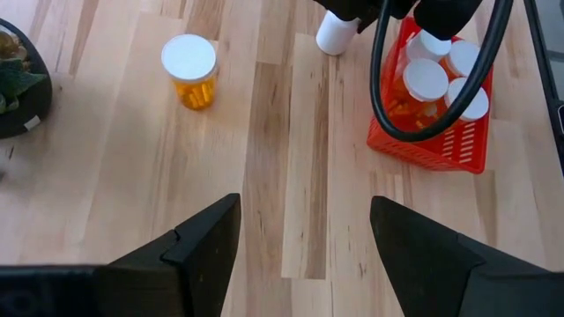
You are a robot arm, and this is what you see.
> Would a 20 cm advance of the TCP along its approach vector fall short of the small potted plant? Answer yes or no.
no
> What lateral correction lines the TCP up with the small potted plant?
20.9 cm left
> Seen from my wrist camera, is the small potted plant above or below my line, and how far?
3.2 cm up
